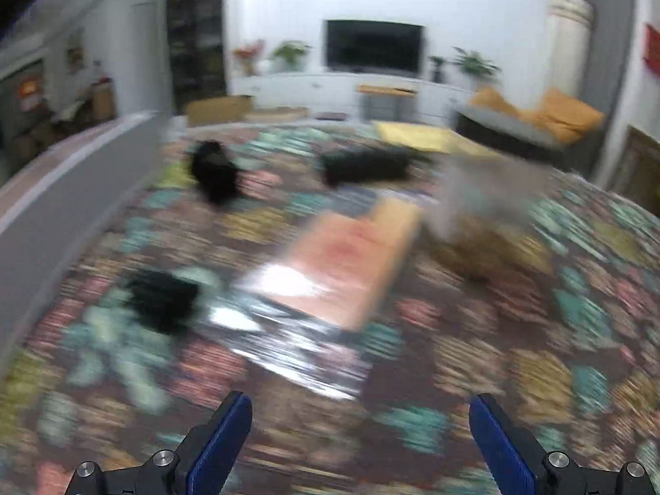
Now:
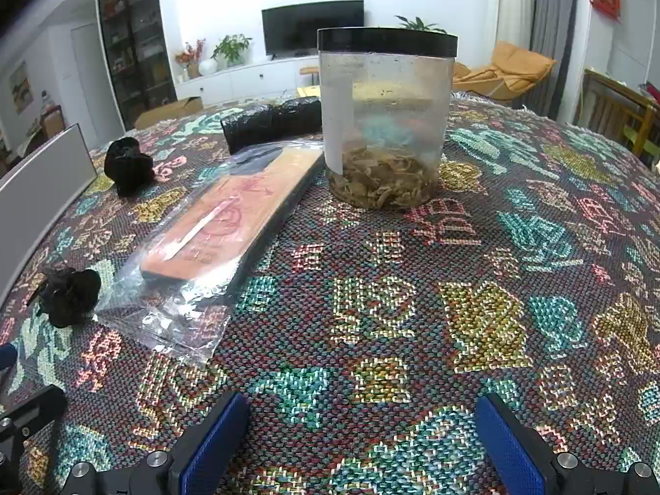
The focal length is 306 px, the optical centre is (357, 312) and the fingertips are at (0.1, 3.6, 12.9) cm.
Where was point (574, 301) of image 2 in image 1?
[605, 375]
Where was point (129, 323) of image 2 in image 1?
[244, 344]
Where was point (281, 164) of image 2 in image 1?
[387, 215]
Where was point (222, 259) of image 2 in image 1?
[349, 304]
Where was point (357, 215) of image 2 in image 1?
[452, 279]
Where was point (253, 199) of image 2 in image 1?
[369, 249]
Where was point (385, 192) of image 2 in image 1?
[475, 261]
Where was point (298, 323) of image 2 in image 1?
[415, 371]
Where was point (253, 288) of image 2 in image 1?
[376, 335]
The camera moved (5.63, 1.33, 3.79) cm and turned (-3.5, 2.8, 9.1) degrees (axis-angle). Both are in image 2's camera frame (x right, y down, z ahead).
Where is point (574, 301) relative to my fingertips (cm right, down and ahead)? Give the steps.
In image 1: (605, 375)
Lens distortion: too large to triangulate
Estimated depth ≈ 14.4 cm
Right of the camera ≈ 12.5 cm
Down from the camera ≈ -0.6 cm
Offset = (right, down, depth) − fingertips = (12.5, -0.6, 14.4) − (0.1, 3.6, 12.9) = (12.4, -4.2, 1.5) cm
Between the fingers? no
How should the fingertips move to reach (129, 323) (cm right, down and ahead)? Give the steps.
In image 1: (244, 344)
Lens distortion: too large to triangulate
Estimated depth ≈ 14.1 cm
Right of the camera ≈ -13.2 cm
Down from the camera ≈ 0.7 cm
Offset = (right, down, depth) − fingertips = (-13.2, 0.7, 14.1) − (0.1, 3.6, 12.9) = (-13.3, -2.9, 1.2) cm
Between the fingers? no
